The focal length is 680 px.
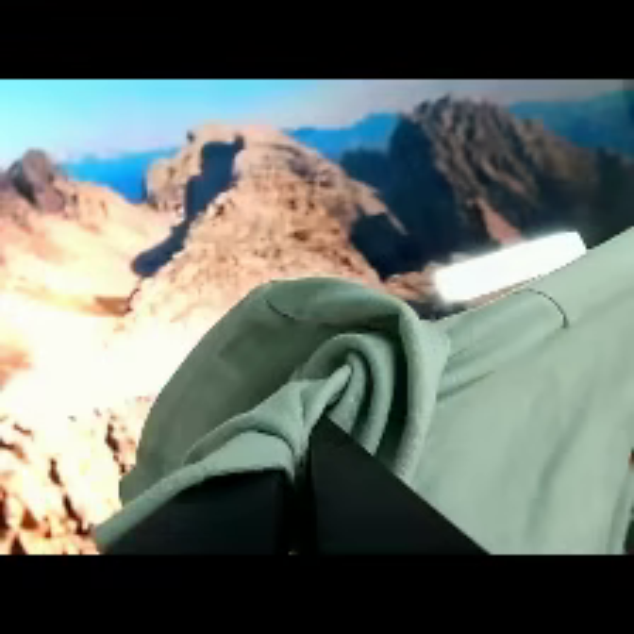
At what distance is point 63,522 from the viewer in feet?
1.460

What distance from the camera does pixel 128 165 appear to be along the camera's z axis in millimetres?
582

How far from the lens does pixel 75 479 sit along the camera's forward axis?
0.458 meters

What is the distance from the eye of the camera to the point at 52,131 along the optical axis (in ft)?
1.840
